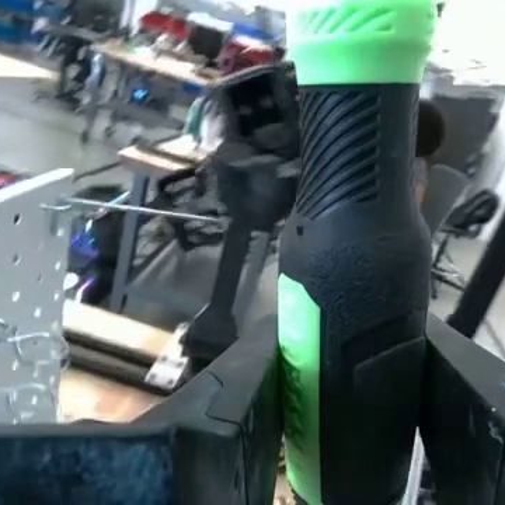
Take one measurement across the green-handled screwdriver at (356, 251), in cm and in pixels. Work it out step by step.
Physical span ≈ 2.7 cm
Opposite edges: (281, 250), (430, 253)
Span in pixels = sqrt((430 - 281)^2 + (253 - 250)^2) = 149 px
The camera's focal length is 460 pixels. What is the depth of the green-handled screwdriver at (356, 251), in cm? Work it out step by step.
Depth = focal length * physical span / span in pixels = 460 * 2.7 / 149 = 8.3 cm
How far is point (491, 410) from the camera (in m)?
0.064
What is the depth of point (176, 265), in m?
2.790
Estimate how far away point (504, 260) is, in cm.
64.2
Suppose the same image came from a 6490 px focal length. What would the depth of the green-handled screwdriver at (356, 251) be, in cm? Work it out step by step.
Depth = focal length * physical span / span in pixels = 6490 * 2.7 / 149 = 117.6 cm
